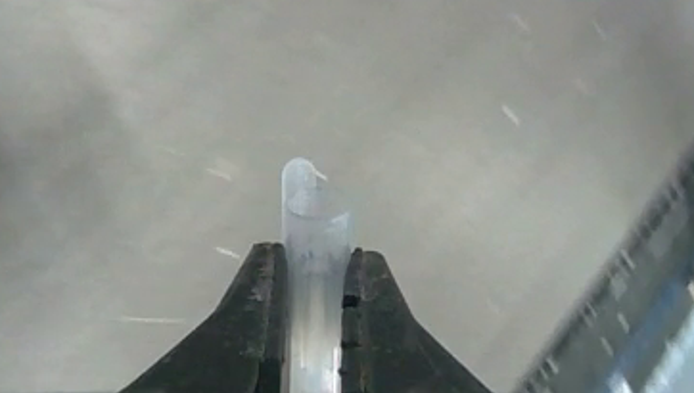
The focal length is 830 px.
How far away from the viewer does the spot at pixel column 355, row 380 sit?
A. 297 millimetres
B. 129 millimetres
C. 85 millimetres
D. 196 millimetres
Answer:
C
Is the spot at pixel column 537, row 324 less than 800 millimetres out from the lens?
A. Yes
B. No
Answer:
A
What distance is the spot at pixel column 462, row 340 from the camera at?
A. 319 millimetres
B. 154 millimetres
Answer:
A
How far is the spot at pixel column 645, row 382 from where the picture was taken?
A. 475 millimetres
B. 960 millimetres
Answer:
A
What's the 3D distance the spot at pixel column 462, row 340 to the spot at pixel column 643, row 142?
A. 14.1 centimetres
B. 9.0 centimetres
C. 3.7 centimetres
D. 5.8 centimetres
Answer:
A
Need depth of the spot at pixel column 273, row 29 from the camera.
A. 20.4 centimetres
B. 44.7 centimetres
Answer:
A
